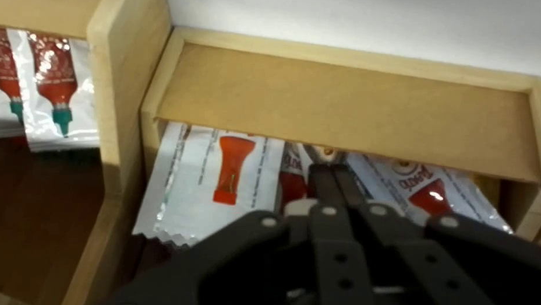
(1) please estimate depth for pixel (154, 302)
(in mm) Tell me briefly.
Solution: 89 millimetres or so.
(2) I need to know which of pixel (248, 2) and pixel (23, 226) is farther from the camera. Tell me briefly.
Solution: That's pixel (23, 226).
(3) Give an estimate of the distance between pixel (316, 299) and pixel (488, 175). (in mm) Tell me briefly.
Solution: Best guess: 108 millimetres.
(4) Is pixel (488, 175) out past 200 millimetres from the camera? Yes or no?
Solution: no
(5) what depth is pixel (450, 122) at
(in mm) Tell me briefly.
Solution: 175 millimetres from the camera.
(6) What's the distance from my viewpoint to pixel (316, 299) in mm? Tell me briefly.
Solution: About 87 millimetres from the camera.
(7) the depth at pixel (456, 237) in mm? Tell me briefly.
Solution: Somewhere near 117 millimetres.
